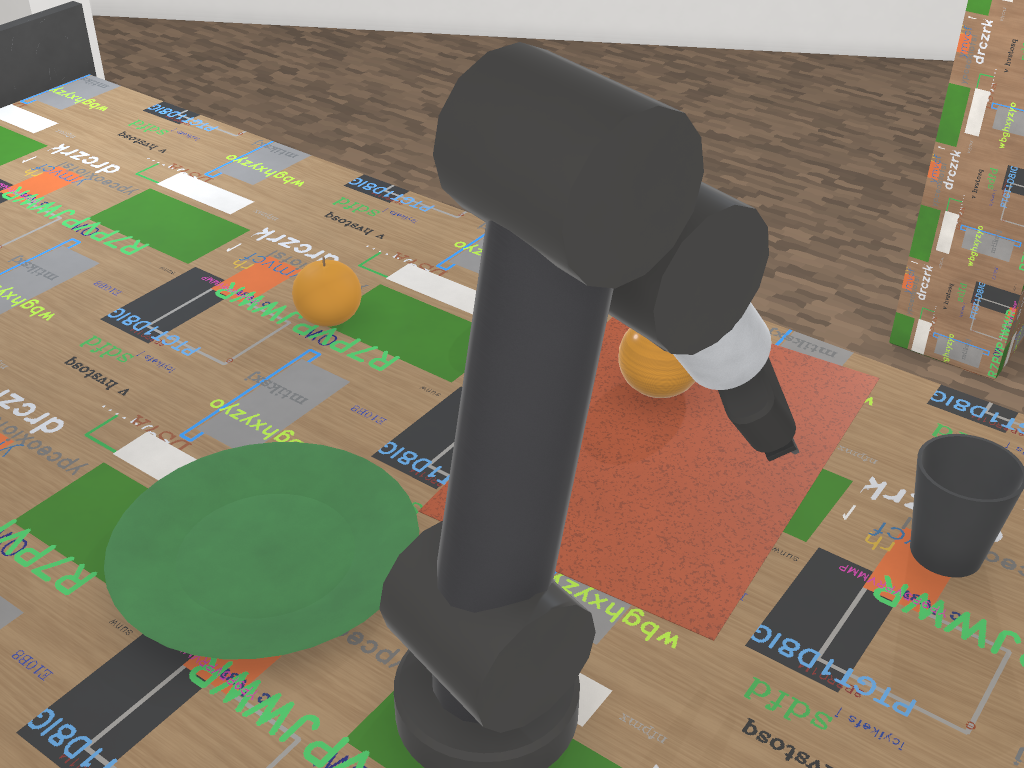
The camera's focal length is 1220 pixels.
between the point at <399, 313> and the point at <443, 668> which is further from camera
the point at <399, 313>
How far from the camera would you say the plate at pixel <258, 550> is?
99.9 cm
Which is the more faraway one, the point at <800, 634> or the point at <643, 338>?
the point at <643, 338>
